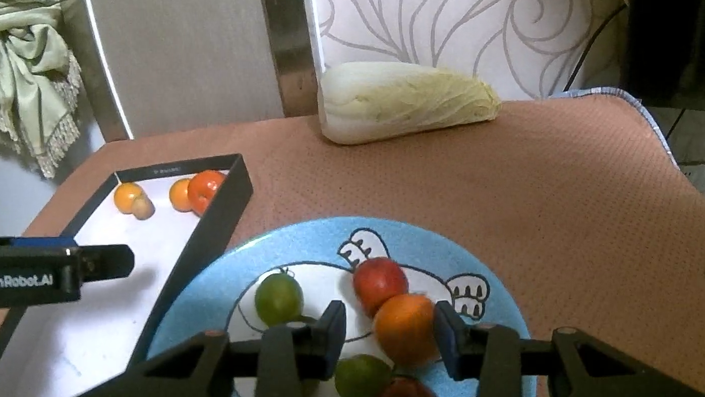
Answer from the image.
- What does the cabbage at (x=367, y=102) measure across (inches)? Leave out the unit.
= 2.9
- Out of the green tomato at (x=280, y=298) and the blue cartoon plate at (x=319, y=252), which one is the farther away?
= blue cartoon plate
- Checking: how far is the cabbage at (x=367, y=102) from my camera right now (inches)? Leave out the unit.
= 13.6
